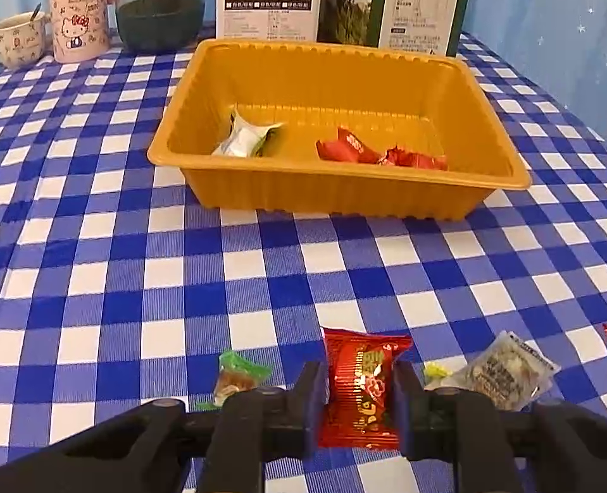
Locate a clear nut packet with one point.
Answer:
(506, 371)

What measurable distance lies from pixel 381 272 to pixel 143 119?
29.5cm

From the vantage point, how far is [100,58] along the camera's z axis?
0.580m

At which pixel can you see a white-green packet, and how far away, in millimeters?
[246, 137], 393 millimeters

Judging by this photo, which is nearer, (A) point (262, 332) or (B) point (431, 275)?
(A) point (262, 332)

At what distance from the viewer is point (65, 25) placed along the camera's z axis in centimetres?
54.1

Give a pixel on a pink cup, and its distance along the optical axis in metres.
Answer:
(77, 11), 0.533 metres

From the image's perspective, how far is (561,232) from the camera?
370mm

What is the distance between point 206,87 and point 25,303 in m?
0.243

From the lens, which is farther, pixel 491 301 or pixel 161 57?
pixel 161 57

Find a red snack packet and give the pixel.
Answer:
[363, 361]

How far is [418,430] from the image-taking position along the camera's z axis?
0.090 meters

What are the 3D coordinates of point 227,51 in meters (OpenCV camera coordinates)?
(-0.079, -0.194, 0.440)

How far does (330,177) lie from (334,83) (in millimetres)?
183

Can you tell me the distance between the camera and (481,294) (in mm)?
316

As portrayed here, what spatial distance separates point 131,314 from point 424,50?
1.498ft

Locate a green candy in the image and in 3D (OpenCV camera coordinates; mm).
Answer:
(237,377), at (-37, 70, 247)

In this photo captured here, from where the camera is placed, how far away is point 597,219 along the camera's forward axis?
0.386 m

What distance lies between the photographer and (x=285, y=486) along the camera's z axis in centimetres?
21.8

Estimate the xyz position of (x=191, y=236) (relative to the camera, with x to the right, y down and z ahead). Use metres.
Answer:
(-0.083, -0.008, 0.342)

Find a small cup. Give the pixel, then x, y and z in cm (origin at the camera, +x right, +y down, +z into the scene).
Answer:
(17, 39), at (-41.7, -29.1, 53.6)

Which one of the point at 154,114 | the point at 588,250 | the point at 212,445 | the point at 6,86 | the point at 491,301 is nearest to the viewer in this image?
the point at 212,445

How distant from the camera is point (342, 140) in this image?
381mm
